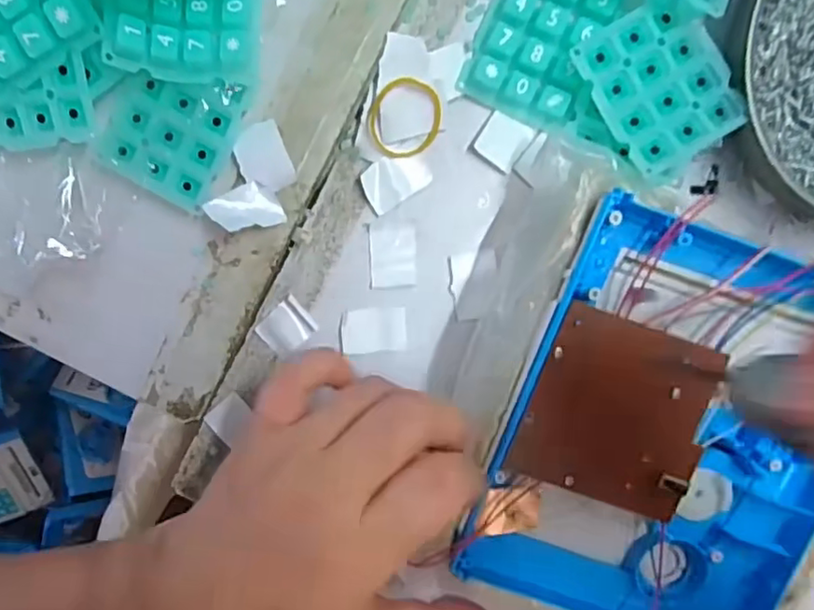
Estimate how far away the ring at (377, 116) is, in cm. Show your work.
Edges: (405, 76), (405, 160)
Real size ≈ 3.5 cm
Size in the image = 160 − 76 = 84 px
Focal length ≈ 610 px
Distance = focal length × real size / size in the image = 610 × 3.5 / 84 = 25.4 cm
